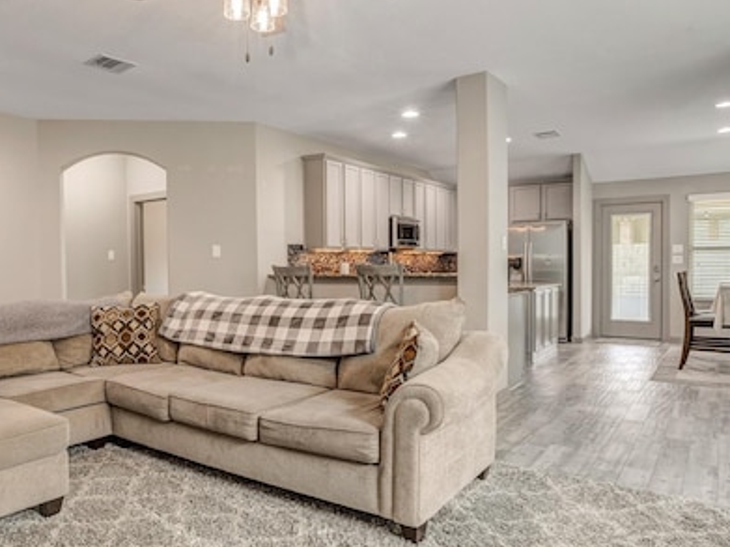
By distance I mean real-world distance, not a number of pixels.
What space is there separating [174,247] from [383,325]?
3148mm

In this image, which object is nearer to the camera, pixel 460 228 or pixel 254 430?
pixel 254 430

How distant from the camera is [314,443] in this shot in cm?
251

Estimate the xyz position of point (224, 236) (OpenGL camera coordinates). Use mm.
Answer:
(-1405, 374, -5618)

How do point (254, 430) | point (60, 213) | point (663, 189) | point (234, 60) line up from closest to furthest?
point (254, 430), point (234, 60), point (60, 213), point (663, 189)

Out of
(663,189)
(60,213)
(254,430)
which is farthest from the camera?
(663,189)

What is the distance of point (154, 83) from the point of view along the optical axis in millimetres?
4286

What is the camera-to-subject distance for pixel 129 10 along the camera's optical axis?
3.01m

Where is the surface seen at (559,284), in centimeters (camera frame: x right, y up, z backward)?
(259, -14, -826)

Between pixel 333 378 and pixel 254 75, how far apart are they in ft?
7.81

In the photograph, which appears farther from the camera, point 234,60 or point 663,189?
point 663,189

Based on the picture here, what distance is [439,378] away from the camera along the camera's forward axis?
2.52m

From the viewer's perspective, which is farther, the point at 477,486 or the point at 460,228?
the point at 460,228

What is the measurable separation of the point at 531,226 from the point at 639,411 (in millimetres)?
4328

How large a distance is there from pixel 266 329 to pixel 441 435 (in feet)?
4.45

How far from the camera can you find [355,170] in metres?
6.75

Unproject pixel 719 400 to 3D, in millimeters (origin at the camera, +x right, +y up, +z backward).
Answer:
(2762, -990, -4989)

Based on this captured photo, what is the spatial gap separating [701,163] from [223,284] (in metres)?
6.40

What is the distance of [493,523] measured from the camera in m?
2.59

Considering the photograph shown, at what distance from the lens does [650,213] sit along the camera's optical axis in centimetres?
865

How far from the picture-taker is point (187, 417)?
289 centimetres

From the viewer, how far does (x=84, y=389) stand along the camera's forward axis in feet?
10.5

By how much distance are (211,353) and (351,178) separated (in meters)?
3.56
